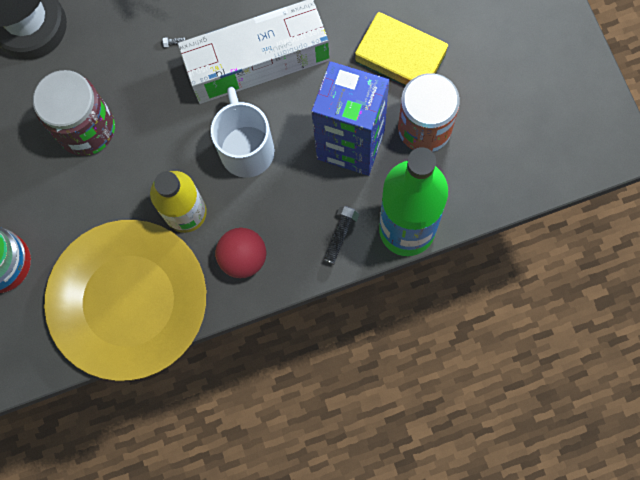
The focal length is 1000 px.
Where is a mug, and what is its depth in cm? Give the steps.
Pixel: (242, 138)
Opposite edges: (230, 105), (257, 174)
Size in pixels = sqrt((257 - 230)^2 + (174 - 105)^2) = 74 px
Actual size: about 10.2 cm
Depth = focal length * actual size / size in pixels = 1000 * 10.2 / 74 = 137.8 cm
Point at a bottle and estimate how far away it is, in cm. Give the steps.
Pixel: (412, 204)
Opposite edges: (383, 191), (442, 211)
Size in pixels = sqrt((442 - 383)^2 + (211 - 191)^2) = 62 px
Actual size: about 7.2 cm
Depth = focal length * actual size / size in pixels = 1000 * 7.2 / 62 = 116.1 cm
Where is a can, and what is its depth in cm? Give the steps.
Pixel: (428, 111)
Opposite edges: (400, 108), (456, 115)
Size in pixels = sqrt((456 - 400)^2 + (115 - 108)^2) = 56 px
Actual size: about 7.2 cm
Depth = focal length * actual size / size in pixels = 1000 * 7.2 / 56 = 128.6 cm
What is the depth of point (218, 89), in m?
1.372
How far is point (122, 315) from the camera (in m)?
1.330
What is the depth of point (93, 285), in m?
1.341
